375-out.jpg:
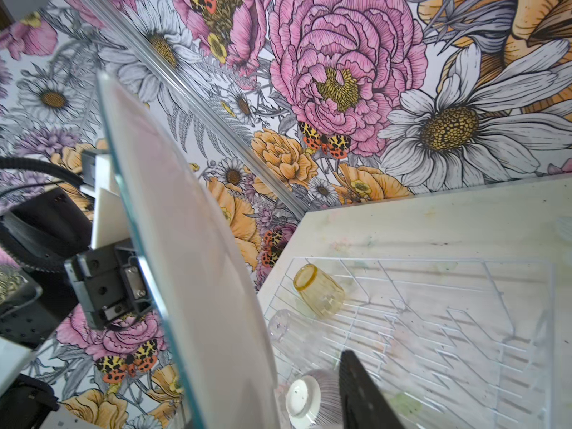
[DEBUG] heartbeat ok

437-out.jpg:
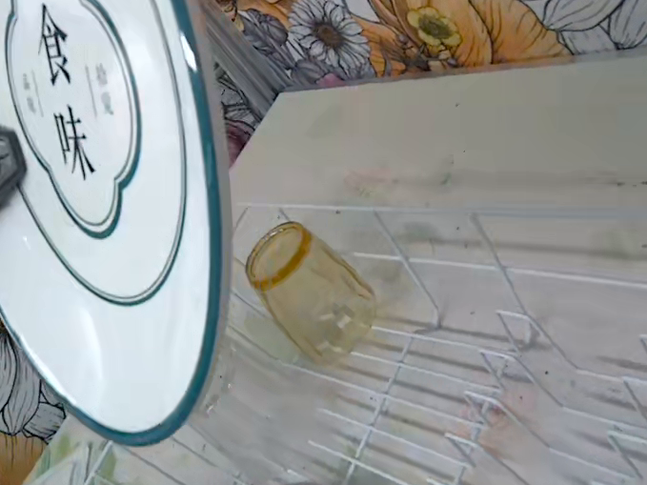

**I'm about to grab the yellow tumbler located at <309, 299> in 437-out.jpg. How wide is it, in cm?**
7.3

